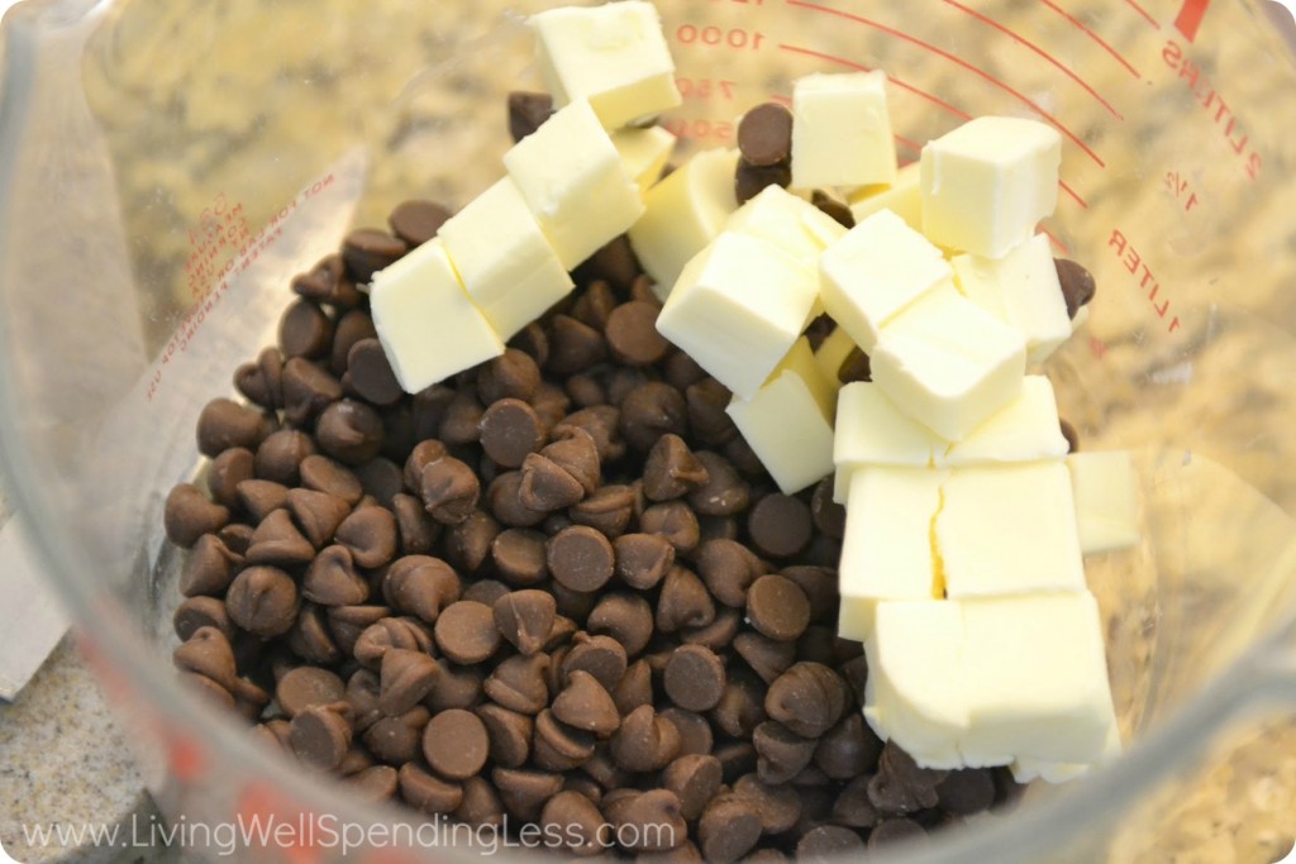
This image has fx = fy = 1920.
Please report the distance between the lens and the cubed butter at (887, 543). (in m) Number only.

0.243

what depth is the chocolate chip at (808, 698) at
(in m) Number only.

0.245

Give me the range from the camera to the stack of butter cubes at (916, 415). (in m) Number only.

0.247

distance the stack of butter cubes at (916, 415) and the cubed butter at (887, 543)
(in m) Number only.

0.017

